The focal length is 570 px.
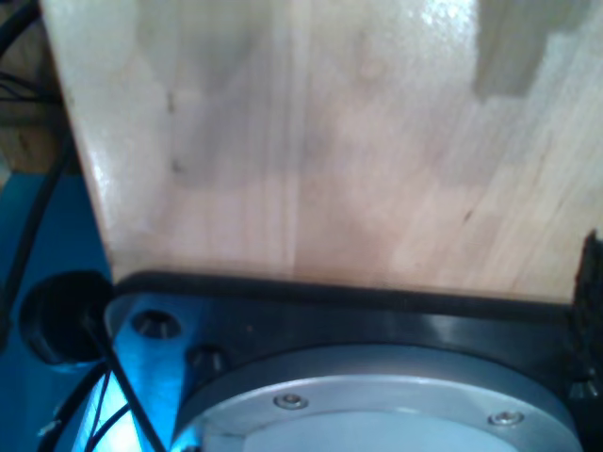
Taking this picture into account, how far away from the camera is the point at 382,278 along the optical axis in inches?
5.20

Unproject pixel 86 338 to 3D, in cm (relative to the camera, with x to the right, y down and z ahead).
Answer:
(-5.3, 2.7, 14.5)

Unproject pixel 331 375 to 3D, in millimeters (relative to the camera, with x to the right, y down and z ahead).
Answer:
(7, 34, 133)

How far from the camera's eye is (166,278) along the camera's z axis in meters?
0.134

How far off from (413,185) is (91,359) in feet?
0.299

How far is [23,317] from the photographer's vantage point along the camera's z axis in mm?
144

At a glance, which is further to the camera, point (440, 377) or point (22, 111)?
point (22, 111)

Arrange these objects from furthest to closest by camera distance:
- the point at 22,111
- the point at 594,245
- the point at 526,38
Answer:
1. the point at 22,111
2. the point at 594,245
3. the point at 526,38

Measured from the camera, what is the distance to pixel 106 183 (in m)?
0.115

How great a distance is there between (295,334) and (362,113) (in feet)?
0.198

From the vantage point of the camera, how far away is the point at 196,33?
0.093m

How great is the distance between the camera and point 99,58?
9.6cm

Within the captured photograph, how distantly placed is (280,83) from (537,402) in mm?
99

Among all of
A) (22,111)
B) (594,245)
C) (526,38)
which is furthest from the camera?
(22,111)

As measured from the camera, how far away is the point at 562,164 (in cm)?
10.8

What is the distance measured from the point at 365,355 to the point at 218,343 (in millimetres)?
37

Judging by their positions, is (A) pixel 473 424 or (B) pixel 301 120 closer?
(B) pixel 301 120

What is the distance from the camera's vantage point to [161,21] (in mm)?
92

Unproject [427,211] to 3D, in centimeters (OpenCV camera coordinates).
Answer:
(2.6, -0.4, 11.7)

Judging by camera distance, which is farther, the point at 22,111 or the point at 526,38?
the point at 22,111

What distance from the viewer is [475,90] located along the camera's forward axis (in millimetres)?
98
